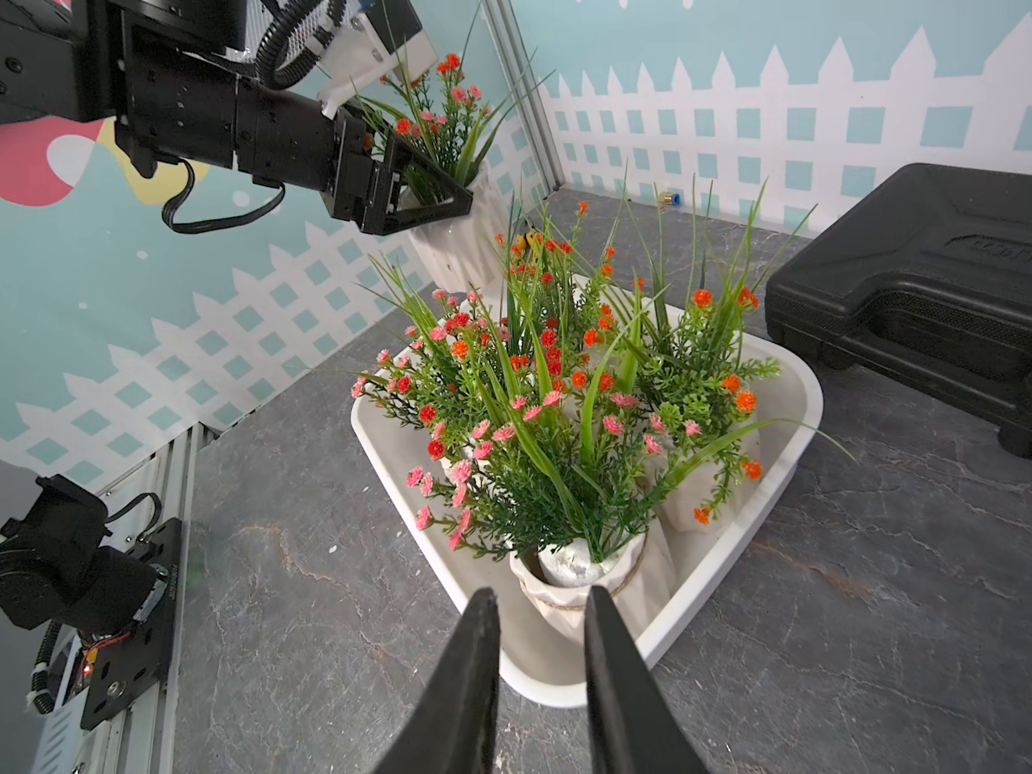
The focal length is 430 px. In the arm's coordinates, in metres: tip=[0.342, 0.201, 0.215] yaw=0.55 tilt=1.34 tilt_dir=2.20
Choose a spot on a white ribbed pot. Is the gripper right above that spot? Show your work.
White ribbed pot: at (637, 582)
Spot straight below the gripper: below the picture
Gap right in the picture ≈ 0.005 m
Gap up in the picture ≈ 0.069 m
Picture right, in the arm's axes = (cos(yaw), sin(yaw)) = (cos(0.55), sin(0.55)) = (0.853, 0.523)
Picture up, in the arm's axes = (-sin(yaw), cos(yaw)) = (-0.523, 0.853)
Move = gap right × picture right + gap up × picture up = 0.005 × (0.853, 0.523) + 0.069 × (-0.523, 0.853) = (-0.032, 0.061) m
New position = tip + move = (0.342, 0.201) + (-0.032, 0.061) = (0.310, 0.262) m
Distance to move = √((-0.032)² + 0.061²) = 0.069 m
Lined up (within 0.02 m)? 0.069 ≥ 0.02, so no
